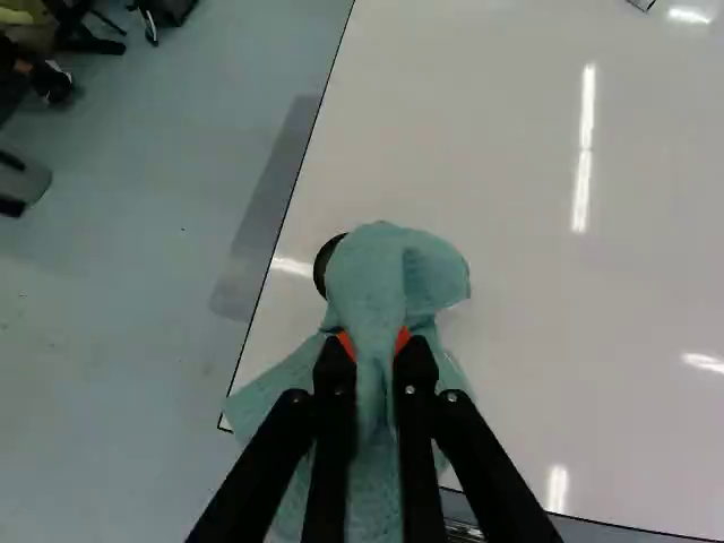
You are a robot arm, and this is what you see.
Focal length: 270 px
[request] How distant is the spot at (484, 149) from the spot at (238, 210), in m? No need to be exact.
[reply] About 1.16 m
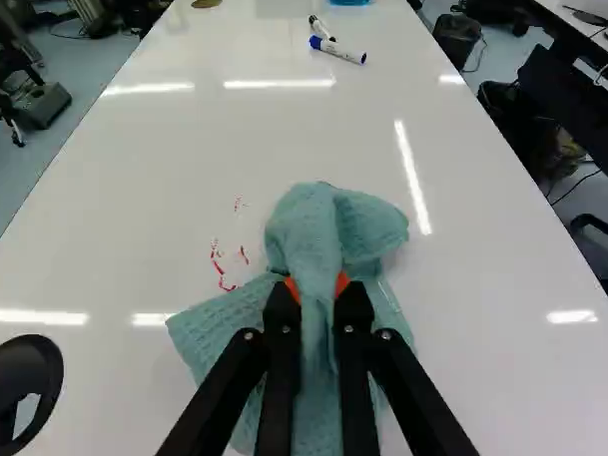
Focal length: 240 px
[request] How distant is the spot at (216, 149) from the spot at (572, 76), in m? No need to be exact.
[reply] About 0.86 m
